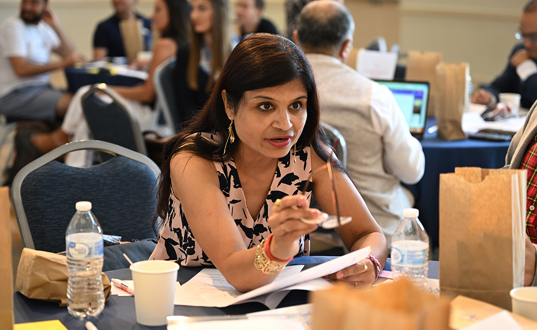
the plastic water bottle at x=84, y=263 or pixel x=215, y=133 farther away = Pixel x=215, y=133
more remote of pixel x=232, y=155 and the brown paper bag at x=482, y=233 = Pixel x=232, y=155
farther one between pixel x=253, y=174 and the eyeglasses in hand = Pixel x=253, y=174
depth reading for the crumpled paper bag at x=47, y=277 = 1.53 meters
